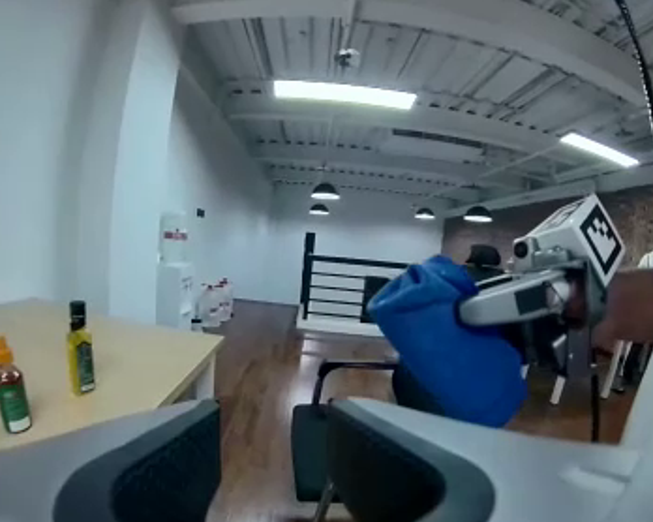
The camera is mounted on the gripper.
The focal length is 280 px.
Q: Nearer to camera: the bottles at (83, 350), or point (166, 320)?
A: the bottles at (83, 350)
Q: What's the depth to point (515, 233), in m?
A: 5.80m
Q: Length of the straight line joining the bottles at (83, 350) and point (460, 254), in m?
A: 6.56m
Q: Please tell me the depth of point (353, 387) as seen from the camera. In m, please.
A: 2.23m
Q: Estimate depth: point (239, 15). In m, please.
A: 1.48m
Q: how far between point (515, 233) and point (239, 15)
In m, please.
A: 6.39m
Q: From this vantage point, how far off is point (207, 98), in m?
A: 2.55m
